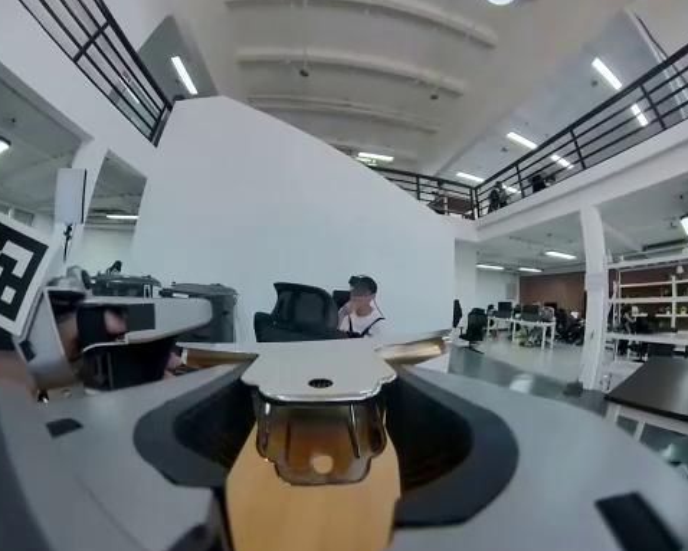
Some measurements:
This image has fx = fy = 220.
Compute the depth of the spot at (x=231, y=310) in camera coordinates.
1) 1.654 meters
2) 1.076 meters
1
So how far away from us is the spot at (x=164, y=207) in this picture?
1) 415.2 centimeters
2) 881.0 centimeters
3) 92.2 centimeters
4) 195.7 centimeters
4
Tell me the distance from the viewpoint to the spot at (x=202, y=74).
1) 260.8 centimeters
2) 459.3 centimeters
1
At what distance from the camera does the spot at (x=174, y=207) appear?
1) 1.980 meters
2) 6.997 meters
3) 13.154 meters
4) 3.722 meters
1
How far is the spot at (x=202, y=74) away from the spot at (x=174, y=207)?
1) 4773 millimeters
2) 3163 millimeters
2
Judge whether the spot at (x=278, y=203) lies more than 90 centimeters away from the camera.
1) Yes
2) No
1
